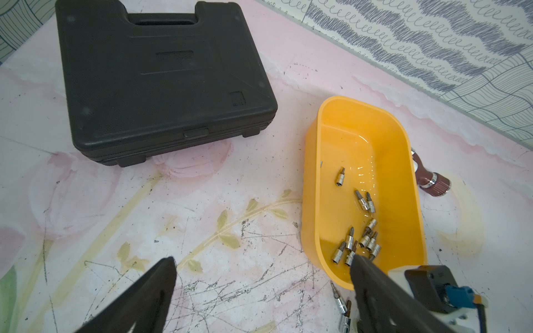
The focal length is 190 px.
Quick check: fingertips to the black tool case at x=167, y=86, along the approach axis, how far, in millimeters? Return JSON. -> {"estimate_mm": 170}
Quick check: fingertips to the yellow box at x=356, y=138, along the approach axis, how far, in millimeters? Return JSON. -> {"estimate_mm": 268}
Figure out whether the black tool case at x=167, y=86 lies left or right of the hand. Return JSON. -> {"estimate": "left"}
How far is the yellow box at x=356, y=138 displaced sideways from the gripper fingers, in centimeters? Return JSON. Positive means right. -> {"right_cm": 17.4}
